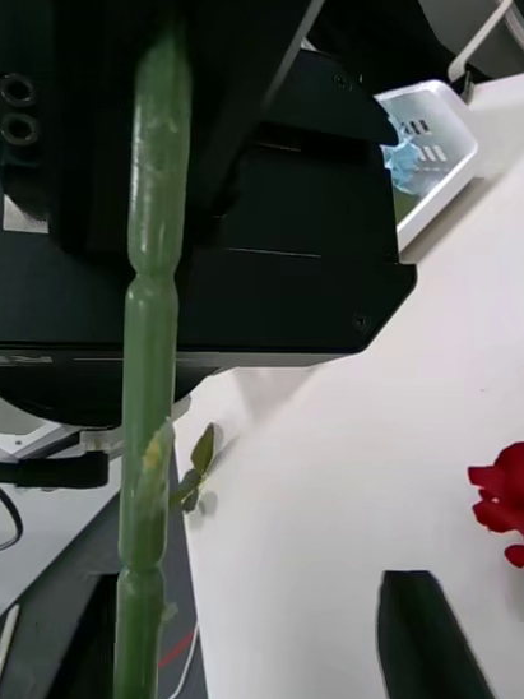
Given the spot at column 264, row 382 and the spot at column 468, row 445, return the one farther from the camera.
The spot at column 264, row 382
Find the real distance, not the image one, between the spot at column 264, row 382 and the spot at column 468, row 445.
334 millimeters
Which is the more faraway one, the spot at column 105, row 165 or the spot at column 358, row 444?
The spot at column 358, row 444
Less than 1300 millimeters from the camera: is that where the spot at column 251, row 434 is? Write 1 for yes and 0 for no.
1
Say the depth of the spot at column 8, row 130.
75 millimeters
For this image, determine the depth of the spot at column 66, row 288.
85 millimeters
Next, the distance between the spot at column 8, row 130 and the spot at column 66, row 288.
26 millimeters
